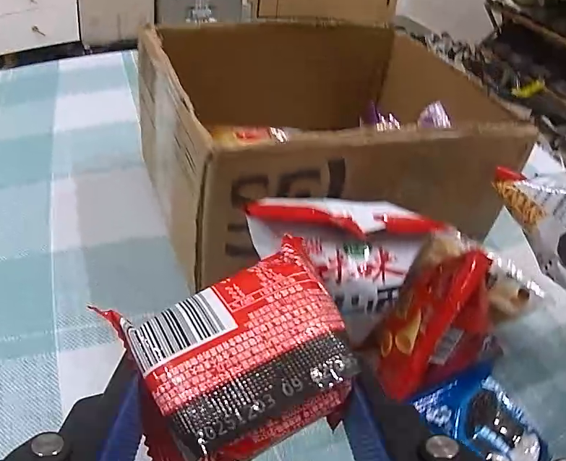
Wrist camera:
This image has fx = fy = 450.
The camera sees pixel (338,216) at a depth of 18.6 centimetres.
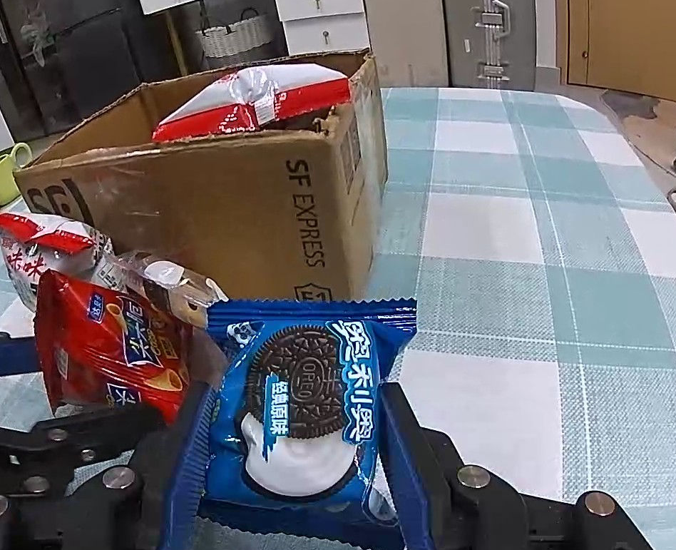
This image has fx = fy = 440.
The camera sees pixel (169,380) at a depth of 16.0 centimetres.
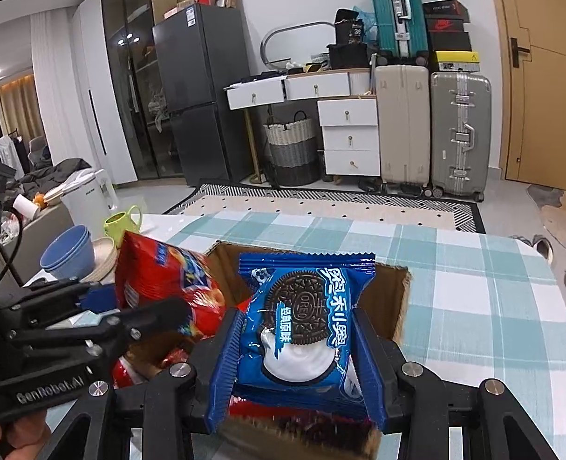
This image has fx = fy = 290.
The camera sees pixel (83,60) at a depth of 224.9 centimetres.
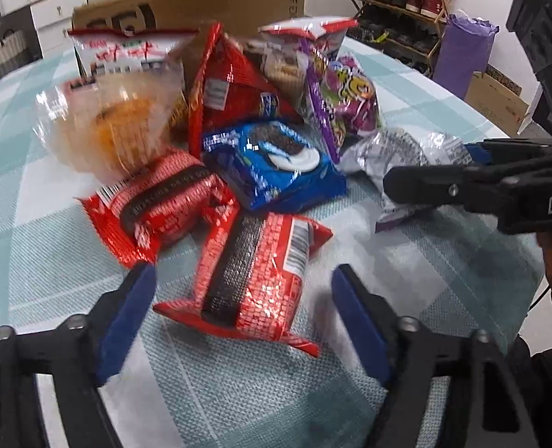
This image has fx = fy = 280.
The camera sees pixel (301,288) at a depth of 12.7 centimetres.
